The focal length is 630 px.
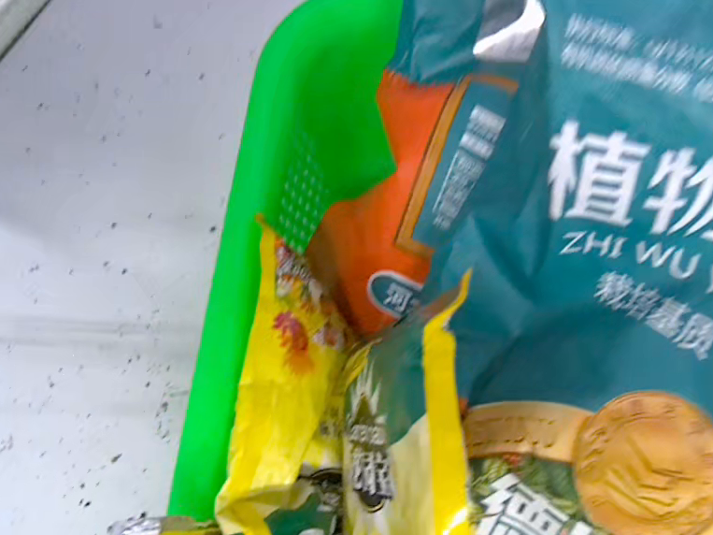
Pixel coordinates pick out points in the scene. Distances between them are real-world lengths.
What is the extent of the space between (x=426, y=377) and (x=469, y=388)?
0.191 feet

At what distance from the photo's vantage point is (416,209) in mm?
262

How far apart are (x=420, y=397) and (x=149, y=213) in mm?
248

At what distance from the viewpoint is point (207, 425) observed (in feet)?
0.819

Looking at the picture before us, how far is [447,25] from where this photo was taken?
260mm

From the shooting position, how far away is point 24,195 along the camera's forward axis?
1.280 feet

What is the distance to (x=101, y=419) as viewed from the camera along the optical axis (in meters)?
0.346

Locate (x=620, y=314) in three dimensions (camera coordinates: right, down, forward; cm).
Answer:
(9.1, 1.5, 20.4)

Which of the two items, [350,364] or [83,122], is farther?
[83,122]

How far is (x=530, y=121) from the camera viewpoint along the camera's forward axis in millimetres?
202

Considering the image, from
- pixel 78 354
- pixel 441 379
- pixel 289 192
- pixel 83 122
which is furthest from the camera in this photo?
pixel 83 122

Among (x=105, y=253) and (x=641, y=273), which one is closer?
(x=641, y=273)

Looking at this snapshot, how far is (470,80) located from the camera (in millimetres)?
251

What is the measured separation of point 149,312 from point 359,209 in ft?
0.469

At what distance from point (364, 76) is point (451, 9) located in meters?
0.089

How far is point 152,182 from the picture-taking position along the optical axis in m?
0.398

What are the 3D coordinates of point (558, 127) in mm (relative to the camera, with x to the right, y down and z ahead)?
(61, -39, 186)

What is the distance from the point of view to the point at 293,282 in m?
0.263

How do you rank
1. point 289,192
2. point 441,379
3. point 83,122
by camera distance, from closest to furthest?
1. point 441,379
2. point 289,192
3. point 83,122

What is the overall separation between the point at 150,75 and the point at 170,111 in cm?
2.5

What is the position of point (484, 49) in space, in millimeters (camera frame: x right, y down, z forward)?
(51, -78, 251)

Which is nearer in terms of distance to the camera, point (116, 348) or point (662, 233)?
point (662, 233)
